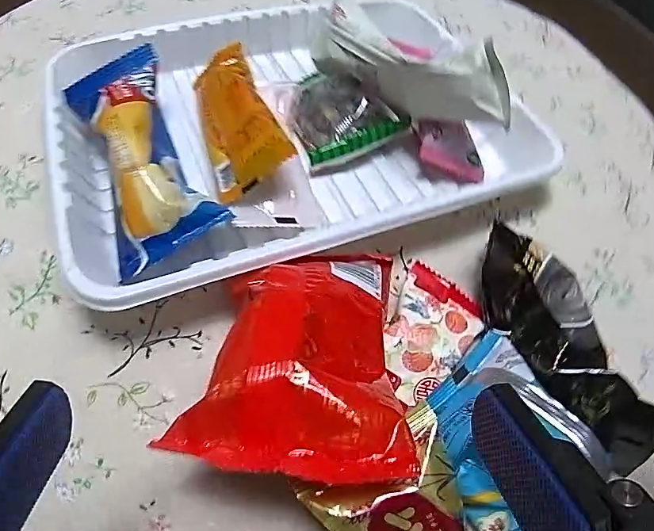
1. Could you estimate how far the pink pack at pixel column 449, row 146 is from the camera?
The camera sees the pink pack at pixel column 449, row 146 at a depth of 10.6 inches.
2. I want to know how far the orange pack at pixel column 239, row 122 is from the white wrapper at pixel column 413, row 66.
The estimated distance from the white wrapper at pixel column 413, row 66 to the orange pack at pixel column 239, row 122 is 3.8 inches.
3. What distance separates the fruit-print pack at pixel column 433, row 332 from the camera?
The range from the camera to the fruit-print pack at pixel column 433, row 332 is 8.1 inches.
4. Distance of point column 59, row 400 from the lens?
Measured from the camera, point column 59, row 400 is 3.7 inches away.
